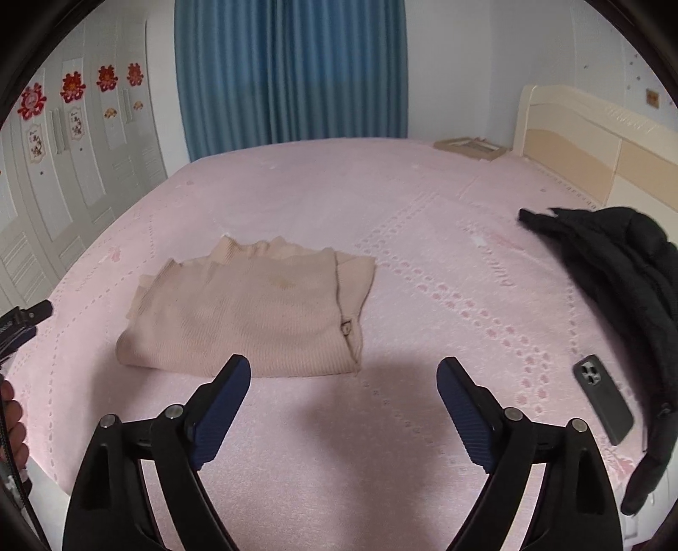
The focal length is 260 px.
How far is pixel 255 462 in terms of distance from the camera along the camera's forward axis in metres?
0.209

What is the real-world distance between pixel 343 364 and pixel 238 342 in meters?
0.132

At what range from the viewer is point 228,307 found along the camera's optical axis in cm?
35.0

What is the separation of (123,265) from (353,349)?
0.616 meters

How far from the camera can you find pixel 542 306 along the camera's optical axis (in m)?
0.358

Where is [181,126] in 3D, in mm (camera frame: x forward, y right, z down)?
(1673, -1447, -1450)

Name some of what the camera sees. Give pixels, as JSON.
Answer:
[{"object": "cream headboard", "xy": [593, 144]}, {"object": "dark phone", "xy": [604, 399]}, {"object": "black jacket", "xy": [627, 280]}]

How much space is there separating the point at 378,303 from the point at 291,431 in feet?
0.709

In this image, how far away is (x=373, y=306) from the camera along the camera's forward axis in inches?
14.75

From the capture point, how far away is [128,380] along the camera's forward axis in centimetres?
26.5

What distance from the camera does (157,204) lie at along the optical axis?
782 mm

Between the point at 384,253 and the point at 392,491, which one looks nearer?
the point at 392,491

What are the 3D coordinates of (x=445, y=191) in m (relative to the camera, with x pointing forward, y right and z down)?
(0.718, 0.310, -0.298)

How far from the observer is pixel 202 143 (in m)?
1.752

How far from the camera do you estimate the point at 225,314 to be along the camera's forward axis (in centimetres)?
33.9

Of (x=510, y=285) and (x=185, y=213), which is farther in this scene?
(x=185, y=213)

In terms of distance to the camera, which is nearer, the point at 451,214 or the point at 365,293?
the point at 365,293

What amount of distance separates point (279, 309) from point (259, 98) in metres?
2.043
